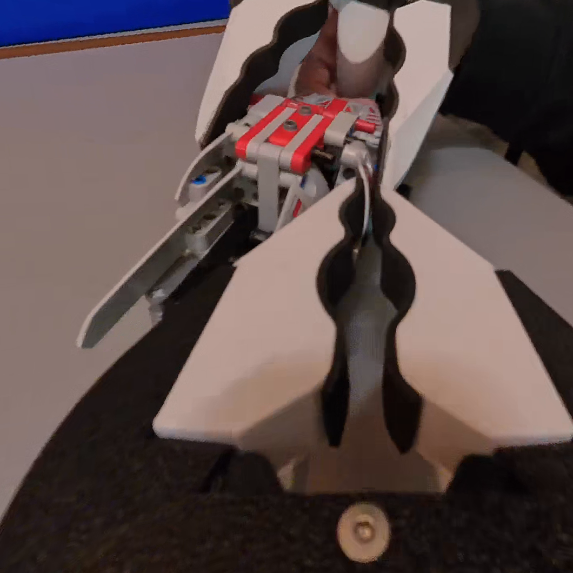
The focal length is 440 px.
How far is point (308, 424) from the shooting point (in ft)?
0.240

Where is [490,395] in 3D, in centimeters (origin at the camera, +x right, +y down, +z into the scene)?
(3.3, 1.7, 6.8)

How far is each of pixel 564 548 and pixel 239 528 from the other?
3.7 cm

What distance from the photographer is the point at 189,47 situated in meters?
0.409

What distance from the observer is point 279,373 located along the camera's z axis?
0.254 ft

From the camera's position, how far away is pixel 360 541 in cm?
5.6

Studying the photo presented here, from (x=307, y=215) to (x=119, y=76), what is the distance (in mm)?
331

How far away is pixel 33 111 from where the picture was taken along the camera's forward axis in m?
0.333

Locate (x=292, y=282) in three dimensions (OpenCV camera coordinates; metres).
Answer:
(0.002, -0.002, 0.095)

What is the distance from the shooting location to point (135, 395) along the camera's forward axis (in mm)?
78

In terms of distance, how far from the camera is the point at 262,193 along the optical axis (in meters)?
0.156

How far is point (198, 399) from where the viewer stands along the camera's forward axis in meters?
0.076

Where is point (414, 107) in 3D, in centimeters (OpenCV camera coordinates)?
(4.9, -6.8, 15.1)

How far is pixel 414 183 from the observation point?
0.282m
